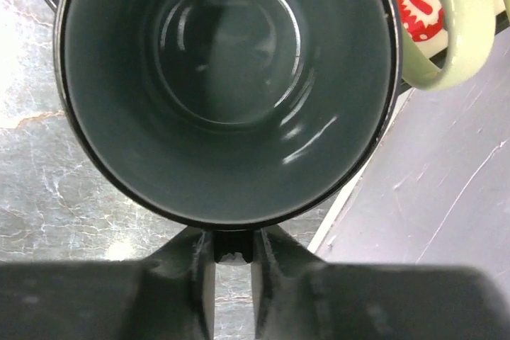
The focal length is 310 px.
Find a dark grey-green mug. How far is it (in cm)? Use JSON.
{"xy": [227, 95], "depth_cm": 12.4}
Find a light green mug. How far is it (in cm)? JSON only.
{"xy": [469, 21], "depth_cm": 9.4}
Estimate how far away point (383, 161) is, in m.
0.243
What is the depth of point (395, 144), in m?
0.234
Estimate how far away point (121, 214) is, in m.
0.197
